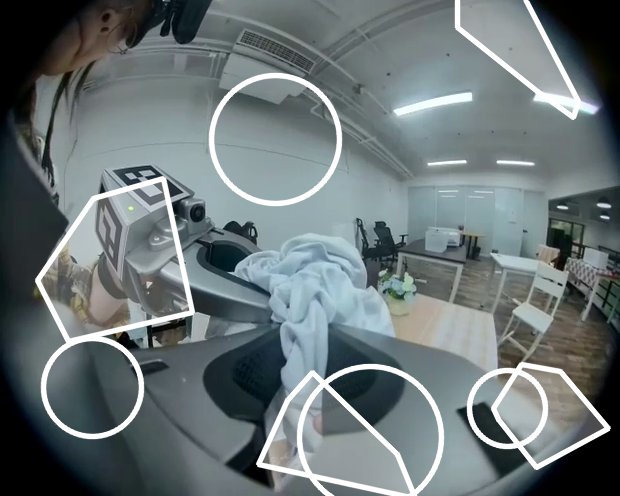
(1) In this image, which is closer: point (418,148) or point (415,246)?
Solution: point (415,246)
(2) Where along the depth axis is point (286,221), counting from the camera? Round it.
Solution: 2.0 meters
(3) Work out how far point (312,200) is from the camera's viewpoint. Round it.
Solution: 2.3 meters
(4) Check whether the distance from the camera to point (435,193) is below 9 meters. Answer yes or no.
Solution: yes
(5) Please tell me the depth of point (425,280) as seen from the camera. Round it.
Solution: 2.2 meters
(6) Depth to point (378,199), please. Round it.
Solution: 3.7 meters
